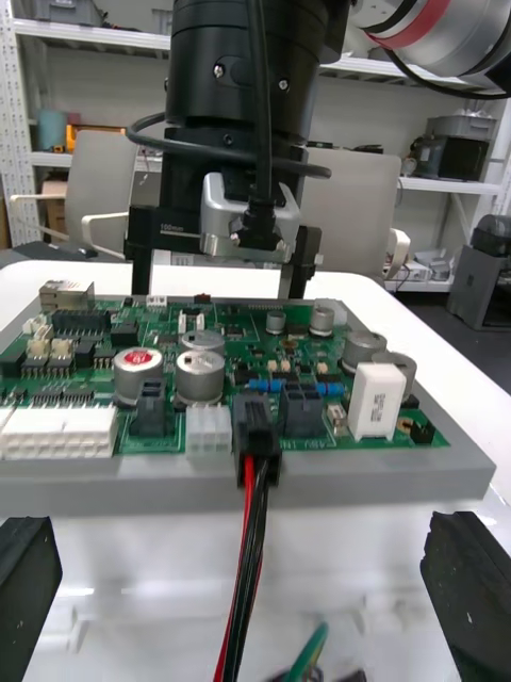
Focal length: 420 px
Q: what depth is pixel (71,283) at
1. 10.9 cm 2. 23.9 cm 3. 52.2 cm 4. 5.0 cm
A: 2.
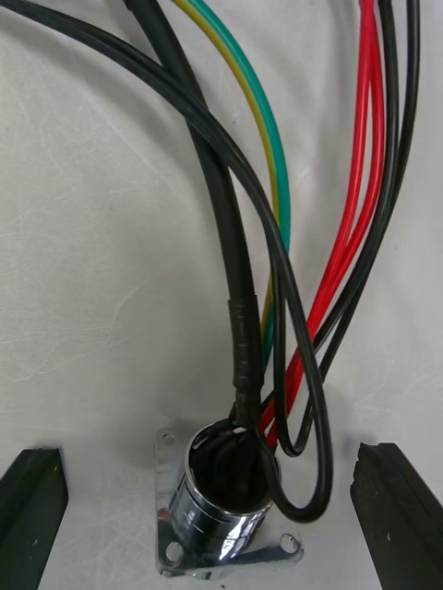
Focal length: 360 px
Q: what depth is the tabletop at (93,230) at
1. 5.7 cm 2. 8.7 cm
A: 2.
